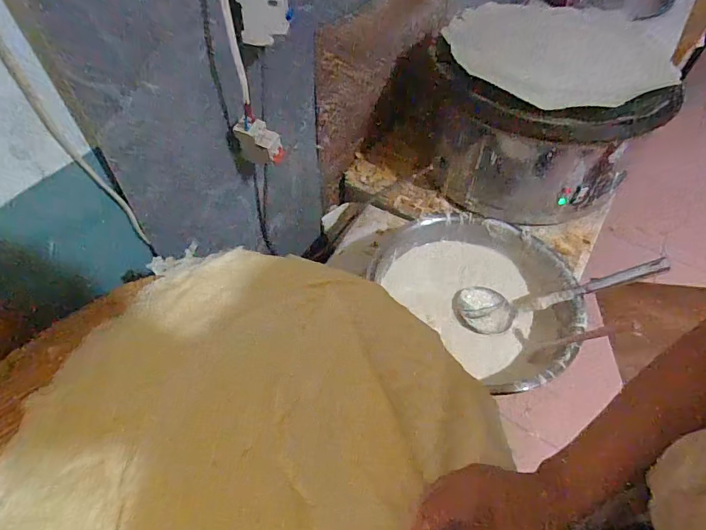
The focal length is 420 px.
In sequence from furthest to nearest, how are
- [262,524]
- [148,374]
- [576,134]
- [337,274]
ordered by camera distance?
1. [576,134]
2. [337,274]
3. [148,374]
4. [262,524]

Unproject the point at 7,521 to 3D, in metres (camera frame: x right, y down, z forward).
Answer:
(-0.340, 0.252, 0.411)

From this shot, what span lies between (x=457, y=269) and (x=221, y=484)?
1.945 ft

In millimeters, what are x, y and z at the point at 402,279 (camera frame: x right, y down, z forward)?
(100, 29, 843)

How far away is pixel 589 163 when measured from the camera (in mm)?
870

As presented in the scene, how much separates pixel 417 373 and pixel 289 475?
196mm

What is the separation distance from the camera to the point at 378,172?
108.7cm

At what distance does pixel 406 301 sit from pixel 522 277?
24.3cm

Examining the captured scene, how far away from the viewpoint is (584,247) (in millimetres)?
982

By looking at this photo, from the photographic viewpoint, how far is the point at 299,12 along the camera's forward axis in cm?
70.8

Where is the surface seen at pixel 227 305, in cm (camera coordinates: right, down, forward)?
(-17.2, 5.5, 57.2)

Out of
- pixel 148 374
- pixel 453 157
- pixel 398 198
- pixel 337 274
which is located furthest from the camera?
pixel 398 198

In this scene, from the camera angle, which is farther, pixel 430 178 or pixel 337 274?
pixel 430 178

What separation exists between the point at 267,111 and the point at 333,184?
0.295m

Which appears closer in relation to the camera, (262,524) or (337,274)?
(262,524)

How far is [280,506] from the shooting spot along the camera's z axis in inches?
17.45

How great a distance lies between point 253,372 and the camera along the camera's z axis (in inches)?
20.45

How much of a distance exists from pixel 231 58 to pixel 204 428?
1.688 feet

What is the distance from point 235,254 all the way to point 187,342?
0.149m

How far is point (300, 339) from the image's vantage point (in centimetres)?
54.9

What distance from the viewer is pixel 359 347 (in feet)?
1.811

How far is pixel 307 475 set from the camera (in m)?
0.459
